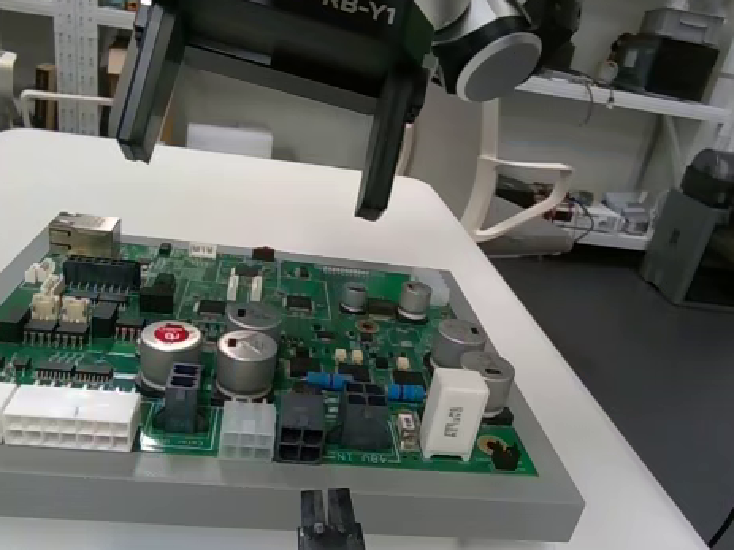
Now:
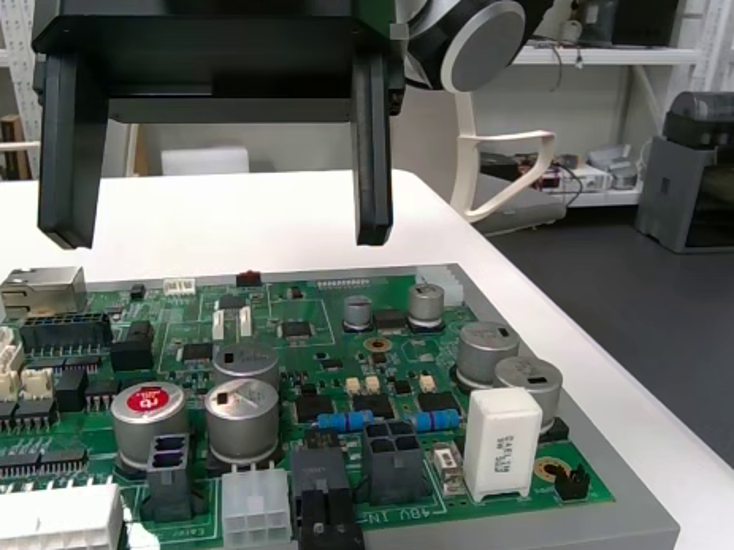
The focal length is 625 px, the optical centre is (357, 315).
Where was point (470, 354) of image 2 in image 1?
[442, 344]
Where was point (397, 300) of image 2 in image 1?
[390, 292]
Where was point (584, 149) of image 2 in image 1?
[601, 189]
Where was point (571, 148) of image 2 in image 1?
[589, 185]
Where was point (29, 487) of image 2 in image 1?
[68, 385]
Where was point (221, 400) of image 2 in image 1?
[231, 343]
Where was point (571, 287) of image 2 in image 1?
[566, 321]
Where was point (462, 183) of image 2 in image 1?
[475, 202]
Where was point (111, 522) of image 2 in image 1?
[132, 421]
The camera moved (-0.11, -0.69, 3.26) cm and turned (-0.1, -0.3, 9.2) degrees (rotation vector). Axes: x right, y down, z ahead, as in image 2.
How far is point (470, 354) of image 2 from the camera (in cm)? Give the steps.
Same point in image 1: (442, 344)
Lens distortion: small
Without the rotation = (442, 344) rotated by (0.1, 0.3, -9.2) degrees = (449, 329)
Disparity in y = 329 - 354 = -25 px
Pixels from centre = 329 - 315 = 14 px
Depth = (focal length * move down - pixels from centre * move ahead) / disparity = (625 * (-0.69) - 14 * 3.26) / (-25) = (-431.25 - 45.64) / (-25) = -476.89 / (-25) = 19.1 cm
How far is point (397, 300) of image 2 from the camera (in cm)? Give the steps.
Same point in image 1: (390, 292)
Lens distortion: small
Without the rotation = (390, 292) rotated by (0.1, 0.3, -9.2) degrees = (389, 286)
Disparity in y = 286 - 300 = -14 px
Pixels from centre = 286 - 315 = -29 px
Depth = (focal length * move down - pixels from centre * move ahead) / disparity = (625 * (-0.69) - (-29) * 3.26) / (-14) = (-431.25 - (-94.54)) / (-14) = -336.71 / (-14) = 24.1 cm
